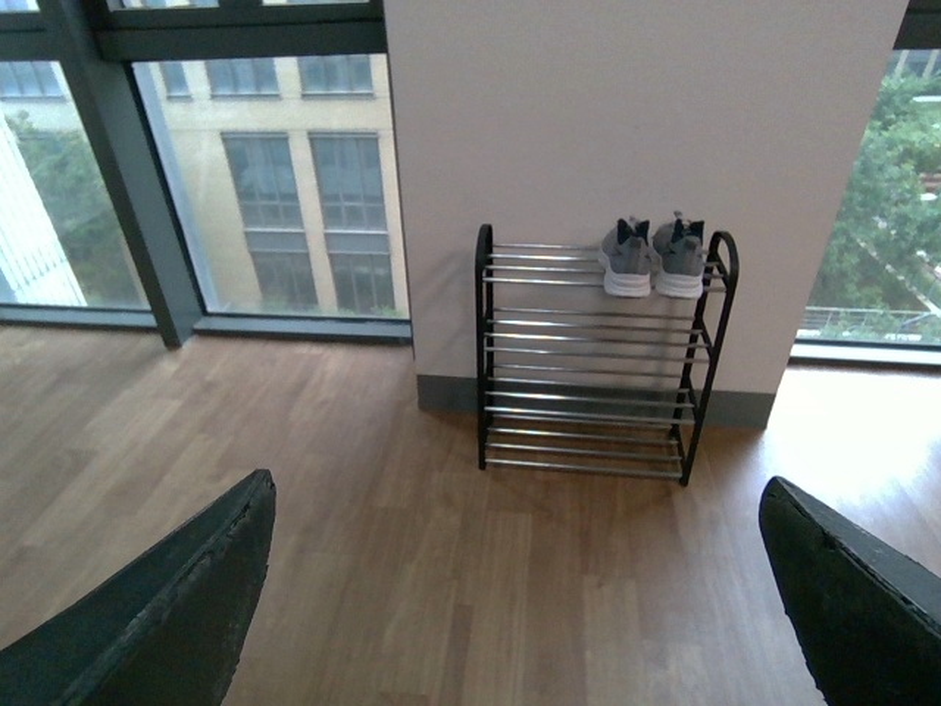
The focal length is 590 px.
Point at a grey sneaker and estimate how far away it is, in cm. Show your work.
Position in the image: (625, 250)
Opposite edges: (624, 221), (624, 296)
Size in the image = 296 − 221 = 75 px
True size ≈ 13.4 cm
Distance = focal length × true size / size in the image = 590 × 13.4 / 75 = 105.4 cm
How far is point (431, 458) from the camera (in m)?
1.275
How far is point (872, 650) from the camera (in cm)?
7.5
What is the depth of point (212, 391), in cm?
151.0
